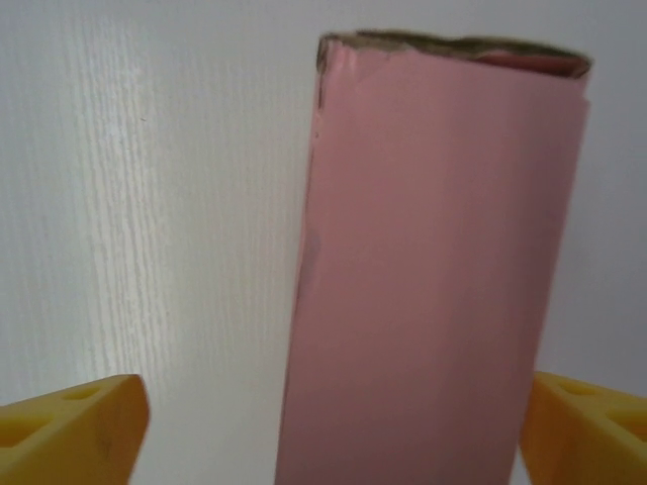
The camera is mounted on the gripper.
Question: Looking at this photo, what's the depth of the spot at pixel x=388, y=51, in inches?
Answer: approx. 2.4 in

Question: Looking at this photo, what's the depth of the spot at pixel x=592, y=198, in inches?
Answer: approx. 6.2 in

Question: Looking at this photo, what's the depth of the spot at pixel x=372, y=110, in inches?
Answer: approx. 2.5 in

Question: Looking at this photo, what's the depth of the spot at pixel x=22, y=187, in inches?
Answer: approx. 6.1 in

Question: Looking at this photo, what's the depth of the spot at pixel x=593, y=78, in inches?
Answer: approx. 5.9 in

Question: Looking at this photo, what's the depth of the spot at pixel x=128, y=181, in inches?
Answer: approx. 6.1 in

